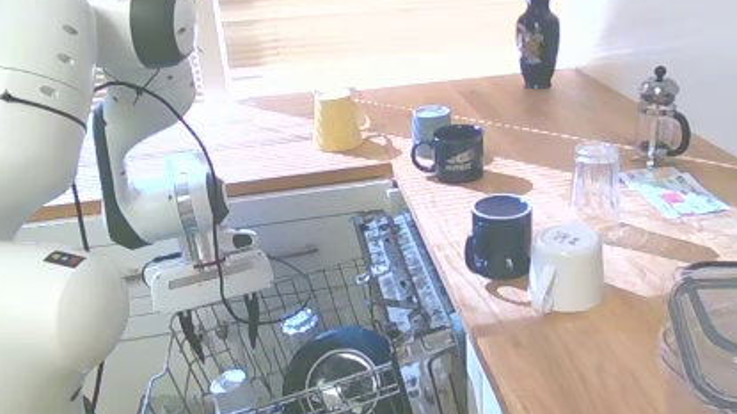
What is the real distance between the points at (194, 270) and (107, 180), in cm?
24.8
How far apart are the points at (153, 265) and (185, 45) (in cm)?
52.0
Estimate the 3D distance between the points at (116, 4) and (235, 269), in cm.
58.2
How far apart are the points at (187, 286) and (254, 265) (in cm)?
11.4
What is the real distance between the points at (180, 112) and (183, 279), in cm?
35.5
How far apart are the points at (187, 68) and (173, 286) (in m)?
0.41
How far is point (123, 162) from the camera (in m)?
0.96
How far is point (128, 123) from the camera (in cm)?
89.7
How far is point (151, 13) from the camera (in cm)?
69.8
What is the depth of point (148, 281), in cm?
114.1
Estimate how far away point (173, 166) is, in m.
1.11
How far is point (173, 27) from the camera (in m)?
0.72
